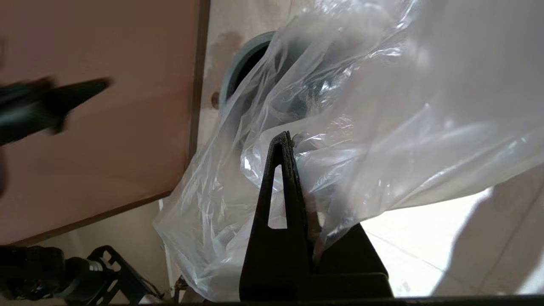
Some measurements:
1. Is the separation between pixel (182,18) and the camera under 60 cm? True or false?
false
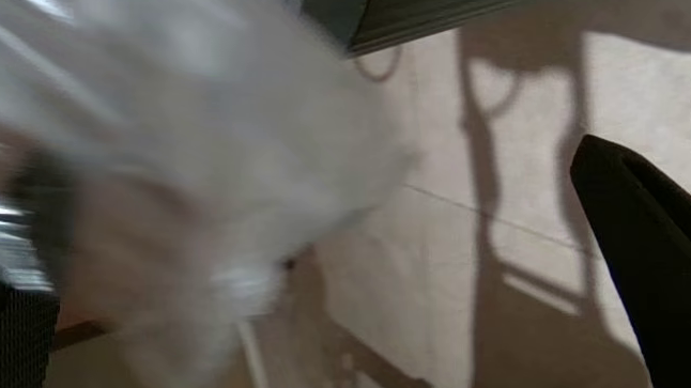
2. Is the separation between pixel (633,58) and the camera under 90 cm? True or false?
true
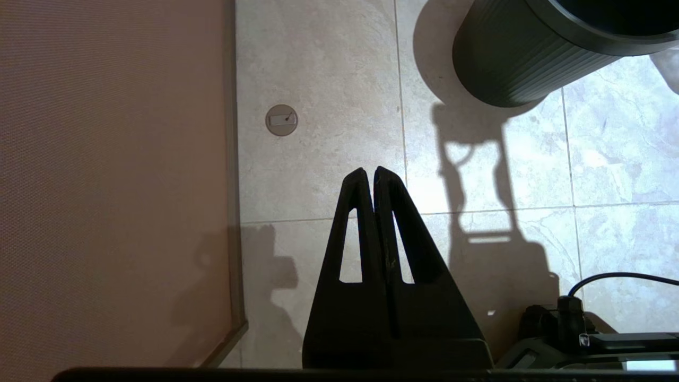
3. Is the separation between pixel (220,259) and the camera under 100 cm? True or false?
true
